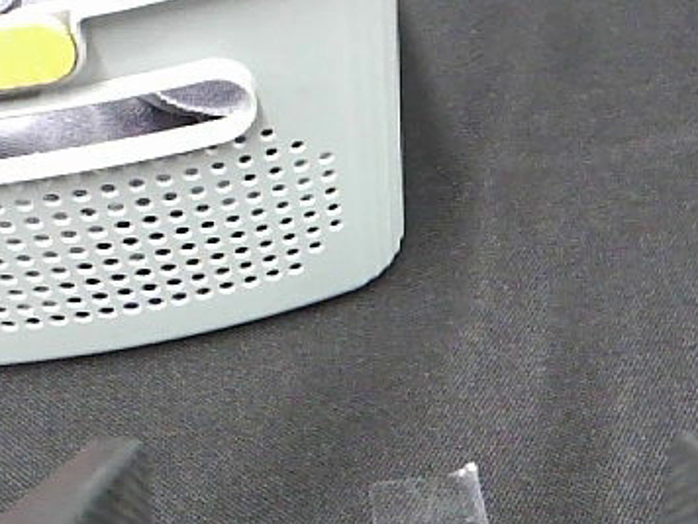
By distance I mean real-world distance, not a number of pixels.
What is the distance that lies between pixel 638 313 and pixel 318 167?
164 mm

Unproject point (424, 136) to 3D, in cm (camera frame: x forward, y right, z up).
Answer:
(52.1, 4.1, 6.8)

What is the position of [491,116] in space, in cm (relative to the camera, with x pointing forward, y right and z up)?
(52.7, 7.8, 8.0)

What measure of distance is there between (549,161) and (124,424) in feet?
0.813

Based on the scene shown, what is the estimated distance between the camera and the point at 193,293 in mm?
417

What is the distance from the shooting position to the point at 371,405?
1.364ft

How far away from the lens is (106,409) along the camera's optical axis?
42.8cm

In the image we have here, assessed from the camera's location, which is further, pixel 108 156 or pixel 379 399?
pixel 379 399

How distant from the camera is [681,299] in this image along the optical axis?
435mm

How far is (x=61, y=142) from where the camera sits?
347 millimetres

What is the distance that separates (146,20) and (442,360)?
201mm

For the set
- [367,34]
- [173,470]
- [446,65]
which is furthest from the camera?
[446,65]

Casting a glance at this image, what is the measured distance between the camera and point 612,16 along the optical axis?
0.576 metres

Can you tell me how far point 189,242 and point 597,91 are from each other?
26.1cm

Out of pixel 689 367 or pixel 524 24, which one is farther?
pixel 524 24

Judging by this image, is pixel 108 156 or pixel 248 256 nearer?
pixel 108 156

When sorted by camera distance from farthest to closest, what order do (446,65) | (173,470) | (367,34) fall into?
1. (446,65)
2. (173,470)
3. (367,34)

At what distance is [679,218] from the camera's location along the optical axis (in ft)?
1.531

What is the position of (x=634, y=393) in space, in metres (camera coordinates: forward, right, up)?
(0.406, 0.121, -0.056)

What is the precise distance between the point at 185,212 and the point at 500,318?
0.500ft

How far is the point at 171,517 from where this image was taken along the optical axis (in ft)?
1.285

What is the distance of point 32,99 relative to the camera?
0.314 meters

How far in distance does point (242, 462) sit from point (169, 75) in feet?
0.549
